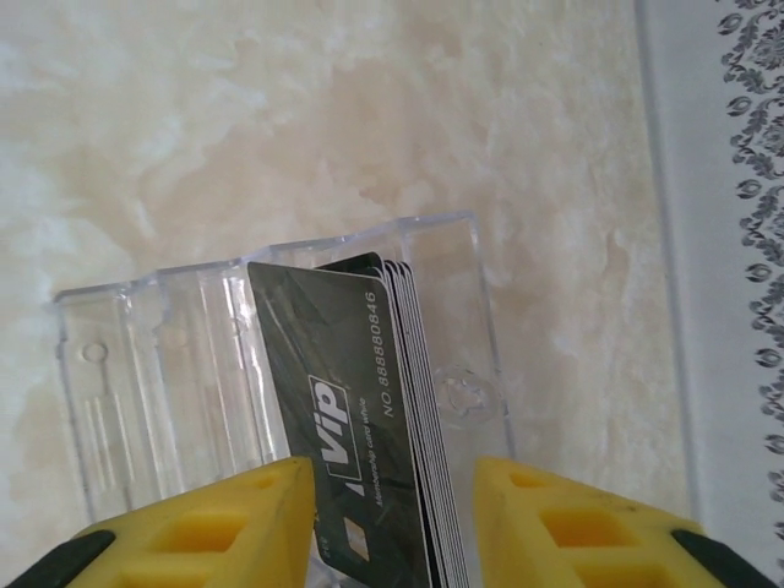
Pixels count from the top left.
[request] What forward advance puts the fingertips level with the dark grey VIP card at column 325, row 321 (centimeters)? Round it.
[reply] 4 cm
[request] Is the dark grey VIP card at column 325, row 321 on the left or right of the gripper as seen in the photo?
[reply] Left
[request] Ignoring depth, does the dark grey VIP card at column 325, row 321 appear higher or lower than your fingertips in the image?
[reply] Higher
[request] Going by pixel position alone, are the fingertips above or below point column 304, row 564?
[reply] Above
